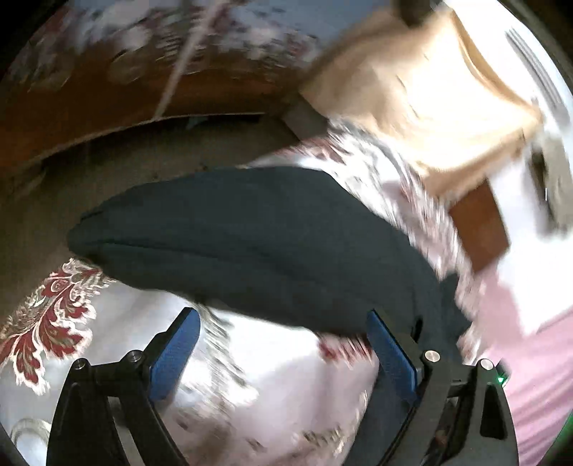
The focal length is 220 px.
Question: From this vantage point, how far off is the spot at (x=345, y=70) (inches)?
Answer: ~32.8 in

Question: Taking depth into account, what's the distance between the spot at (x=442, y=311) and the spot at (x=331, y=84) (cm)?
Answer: ~113.8 cm

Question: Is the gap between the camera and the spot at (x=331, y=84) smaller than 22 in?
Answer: no

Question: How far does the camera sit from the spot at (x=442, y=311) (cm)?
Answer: ~40.8 cm

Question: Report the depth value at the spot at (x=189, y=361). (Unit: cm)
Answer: ~9.1 cm

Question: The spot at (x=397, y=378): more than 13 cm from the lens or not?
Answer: no

